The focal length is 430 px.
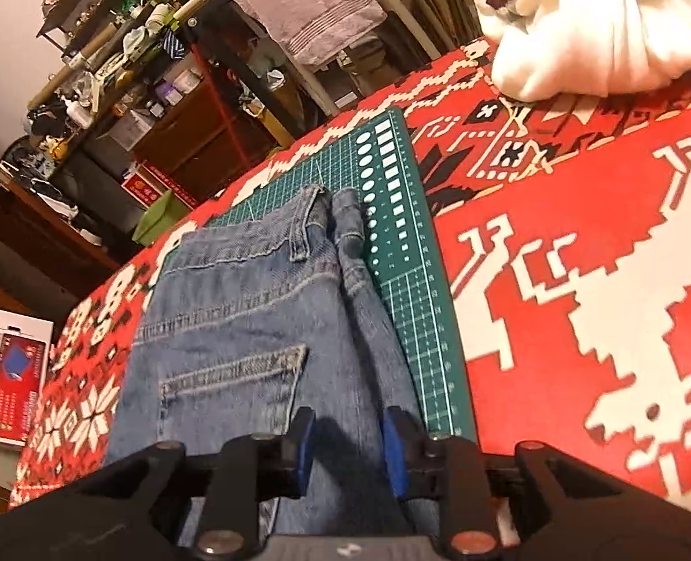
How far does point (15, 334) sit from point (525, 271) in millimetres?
1783

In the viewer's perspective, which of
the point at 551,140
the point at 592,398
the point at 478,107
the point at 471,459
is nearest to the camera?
the point at 471,459

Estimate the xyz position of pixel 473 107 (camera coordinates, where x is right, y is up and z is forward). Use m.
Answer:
(0.089, 0.123, 0.276)

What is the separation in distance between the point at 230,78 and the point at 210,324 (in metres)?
1.528

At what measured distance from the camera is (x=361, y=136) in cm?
34.3

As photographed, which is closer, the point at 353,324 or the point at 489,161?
the point at 353,324

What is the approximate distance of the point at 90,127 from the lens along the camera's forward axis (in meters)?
1.552

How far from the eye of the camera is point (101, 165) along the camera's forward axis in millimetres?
2078

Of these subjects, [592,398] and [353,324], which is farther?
[353,324]

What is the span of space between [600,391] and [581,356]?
0.65 inches

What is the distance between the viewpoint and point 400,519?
119 millimetres

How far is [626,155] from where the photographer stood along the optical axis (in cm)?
17.5

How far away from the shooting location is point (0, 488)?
1057 millimetres

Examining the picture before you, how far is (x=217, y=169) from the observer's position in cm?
170.3

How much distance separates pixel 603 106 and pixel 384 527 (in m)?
0.241

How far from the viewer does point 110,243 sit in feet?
6.443

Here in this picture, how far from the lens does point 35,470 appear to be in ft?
1.289

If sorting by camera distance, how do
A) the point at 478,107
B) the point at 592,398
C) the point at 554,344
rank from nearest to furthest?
the point at 592,398 < the point at 554,344 < the point at 478,107

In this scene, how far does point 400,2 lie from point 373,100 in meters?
0.722

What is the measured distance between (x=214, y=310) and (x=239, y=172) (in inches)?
60.95

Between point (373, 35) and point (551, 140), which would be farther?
point (373, 35)

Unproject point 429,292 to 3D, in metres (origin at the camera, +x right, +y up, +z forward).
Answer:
(0.040, -0.006, 0.201)

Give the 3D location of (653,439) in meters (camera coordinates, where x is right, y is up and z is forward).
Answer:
(0.101, -0.050, 0.106)
